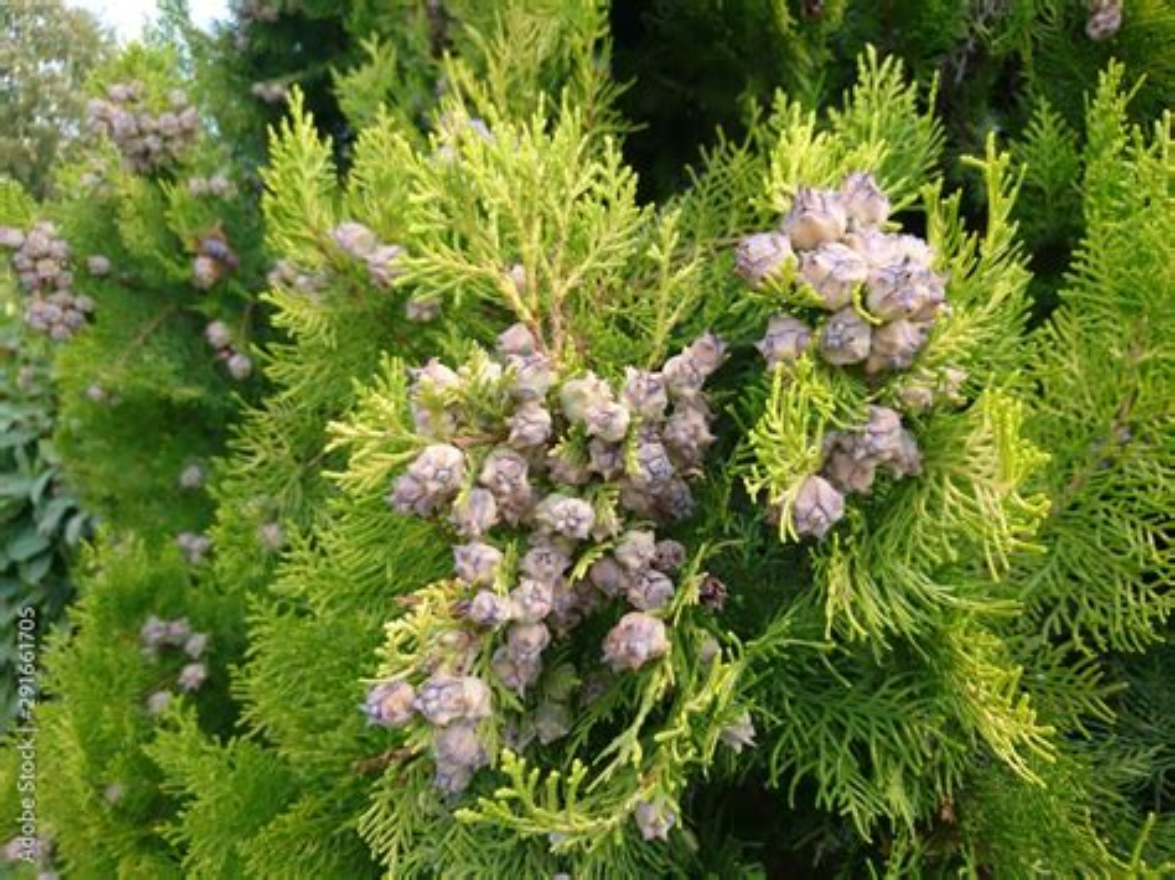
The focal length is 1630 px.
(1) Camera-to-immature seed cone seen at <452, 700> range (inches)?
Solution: 15.5 in.
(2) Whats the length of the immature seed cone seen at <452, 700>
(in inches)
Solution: 0.7 in.
